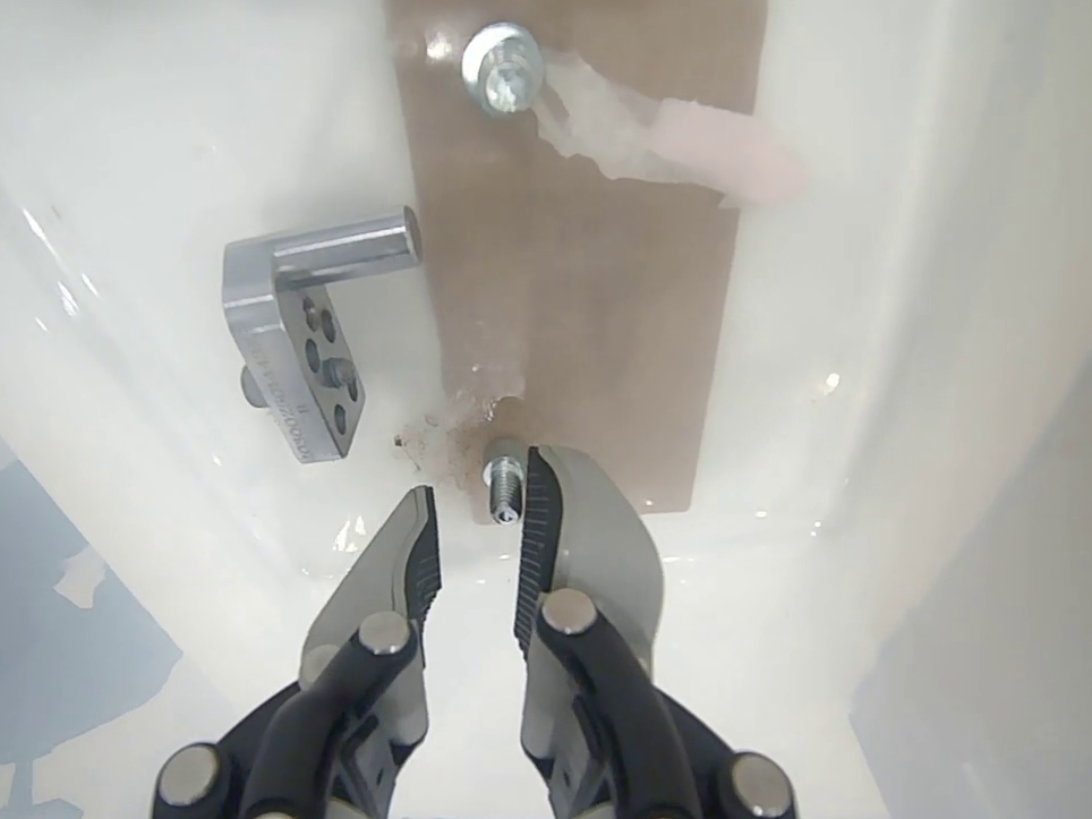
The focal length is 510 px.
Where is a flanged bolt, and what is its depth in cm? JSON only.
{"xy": [503, 68], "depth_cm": 8.7}
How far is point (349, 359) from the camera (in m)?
0.121
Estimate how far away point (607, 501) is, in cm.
10.3
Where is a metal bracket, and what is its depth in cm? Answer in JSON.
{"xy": [295, 369], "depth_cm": 9.9}
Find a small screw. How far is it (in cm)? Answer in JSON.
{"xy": [503, 480], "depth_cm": 13.0}
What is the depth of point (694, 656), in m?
0.211
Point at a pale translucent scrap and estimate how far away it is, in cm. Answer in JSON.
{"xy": [697, 147], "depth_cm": 9.6}
